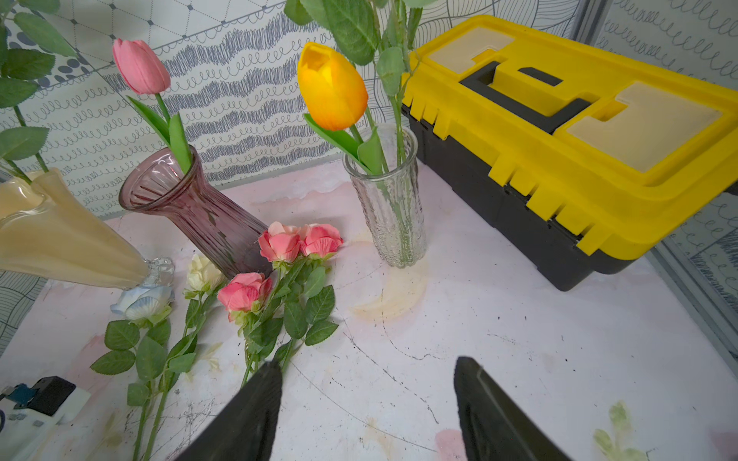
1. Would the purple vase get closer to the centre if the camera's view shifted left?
yes
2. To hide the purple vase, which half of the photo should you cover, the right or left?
left
